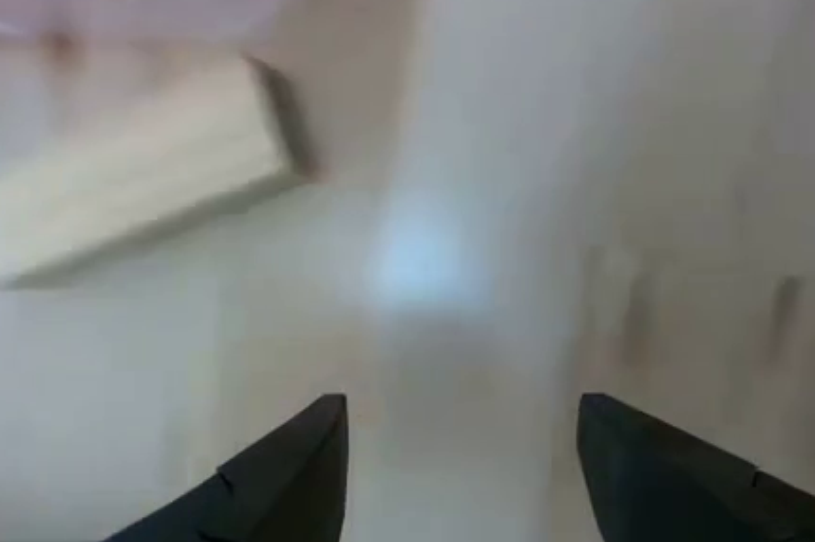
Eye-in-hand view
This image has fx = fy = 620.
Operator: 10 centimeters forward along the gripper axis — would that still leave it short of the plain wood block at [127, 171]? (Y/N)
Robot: N
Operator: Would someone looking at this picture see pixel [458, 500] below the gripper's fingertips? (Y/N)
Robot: Y.
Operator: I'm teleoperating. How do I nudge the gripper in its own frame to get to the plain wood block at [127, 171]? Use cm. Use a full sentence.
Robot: The hand-frame displacement from the fingertips to the plain wood block at [127, 171] is 7.2 centimeters left, 4.0 centimeters up and 4.1 centimeters forward.
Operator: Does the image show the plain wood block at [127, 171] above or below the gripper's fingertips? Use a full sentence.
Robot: In the image, the plain wood block at [127, 171] is above the gripper's fingertips.
